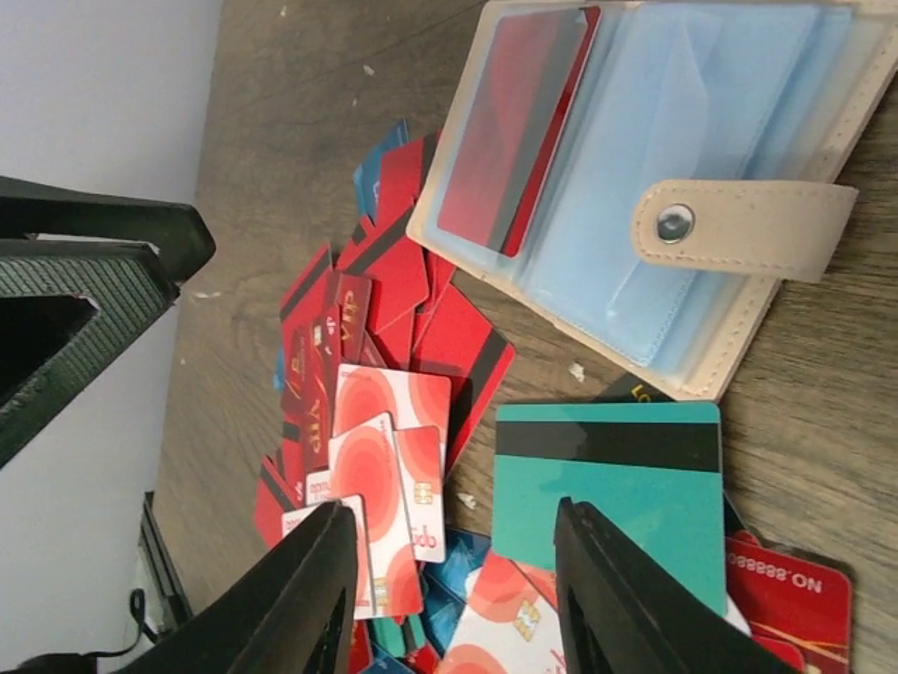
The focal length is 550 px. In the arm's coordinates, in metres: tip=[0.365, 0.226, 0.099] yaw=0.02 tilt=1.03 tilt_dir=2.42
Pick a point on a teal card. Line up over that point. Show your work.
Teal card: pixel (643, 462)
Where the gripper would land: (686, 502)
Error right in the image ≈ -0.013 m
Error up in the image ≈ 0.009 m
Image right, in the arm's axes = (cos(yaw), sin(yaw)) = (cos(0.02), sin(0.02)) = (1.000, 0.020)
Image up, in the arm's axes = (-sin(yaw), cos(yaw)) = (-0.020, 1.000)
Move = error right × image right + error up × image up = -0.013 × (1.000, 0.020) + 0.009 × (-0.020, 1.000) = (-0.013, 0.009) m
New position = tip + move = (0.365, 0.226) + (-0.013, 0.009) = (0.352, 0.235) m
Length of the move = √((-0.013)² + 0.009²) = 0.016 m
Lined up to begin with (within 0.02 m)? 0.016 < 0.02, so yes
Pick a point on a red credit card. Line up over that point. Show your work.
Red credit card: pixel (793, 600)
Where the gripper would land: (686, 502)
Error right in the image ≈ 0.023 m
Error up in the image ≈ -0.020 m
Image right, in the arm's axes = (cos(yaw), sin(yaw)) = (cos(0.02), sin(0.02)) = (1.000, 0.020)
Image up, in the arm's axes = (-sin(yaw), cos(yaw)) = (-0.020, 1.000)
Move = error right × image right + error up × image up = 0.023 × (1.000, 0.020) + (-0.020) × (-0.020, 1.000) = (0.023, -0.020) m
New position = tip + move = (0.365, 0.226) + (0.023, -0.020) = (0.388, 0.206) m
Length of the move = √(0.023² + (-0.020)²) = 0.030 m
Lined up to begin with (within 0.02 m)? 0.030 ≥ 0.02, so no
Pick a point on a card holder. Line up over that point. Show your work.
Card holder: pixel (719, 113)
Where the gripper would land: (686, 502)
Error right in the image ≈ 0.021 m
Error up in the image ≈ 0.100 m
Image right, in the arm's axes = (cos(yaw), sin(yaw)) = (cos(0.02), sin(0.02)) = (1.000, 0.020)
Image up, in the arm's axes = (-sin(yaw), cos(yaw)) = (-0.020, 1.000)
Move = error right × image right + error up × image up = 0.021 × (1.000, 0.020) + 0.100 × (-0.020, 1.000) = (0.019, 0.100) m
New position = tip + move = (0.365, 0.226) + (0.019, 0.100) = (0.384, 0.326) m
Length of the move = √(0.019² + 0.100²) = 0.102 m
Lined up to begin with (within 0.02 m)? 0.102 ≥ 0.02, so no
